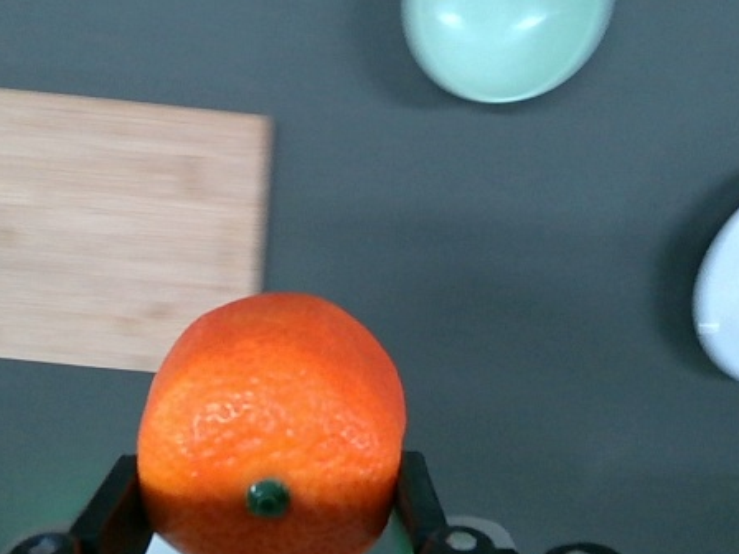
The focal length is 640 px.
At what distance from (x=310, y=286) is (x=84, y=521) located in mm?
441

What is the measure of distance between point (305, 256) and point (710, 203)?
1.129ft

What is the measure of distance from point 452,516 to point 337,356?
57.7 cm

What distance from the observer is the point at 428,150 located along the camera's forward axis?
0.525 metres

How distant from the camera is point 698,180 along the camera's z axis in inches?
21.81

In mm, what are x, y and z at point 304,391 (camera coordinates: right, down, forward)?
(-14, 24, 135)

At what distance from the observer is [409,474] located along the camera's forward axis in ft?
0.476

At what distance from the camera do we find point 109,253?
522 mm

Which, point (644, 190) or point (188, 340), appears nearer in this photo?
point (188, 340)

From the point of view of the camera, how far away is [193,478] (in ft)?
0.429

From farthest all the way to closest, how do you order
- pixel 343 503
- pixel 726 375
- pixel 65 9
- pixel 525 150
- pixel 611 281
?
pixel 726 375, pixel 611 281, pixel 525 150, pixel 65 9, pixel 343 503

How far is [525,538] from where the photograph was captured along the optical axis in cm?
68.5

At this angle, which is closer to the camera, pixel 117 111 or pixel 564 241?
pixel 117 111

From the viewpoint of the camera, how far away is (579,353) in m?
0.607

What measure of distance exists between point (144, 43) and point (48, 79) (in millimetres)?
82

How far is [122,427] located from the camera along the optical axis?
0.598m

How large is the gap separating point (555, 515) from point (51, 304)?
1.756 ft

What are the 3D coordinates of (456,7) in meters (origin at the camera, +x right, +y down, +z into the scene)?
(0.063, -0.199, 0.474)

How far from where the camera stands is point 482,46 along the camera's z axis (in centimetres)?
48.3

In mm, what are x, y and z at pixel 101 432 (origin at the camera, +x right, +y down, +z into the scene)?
(-259, 151, 598)

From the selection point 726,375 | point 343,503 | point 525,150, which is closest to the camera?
point 343,503

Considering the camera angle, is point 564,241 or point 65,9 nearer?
point 65,9

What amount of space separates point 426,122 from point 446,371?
23.0 cm
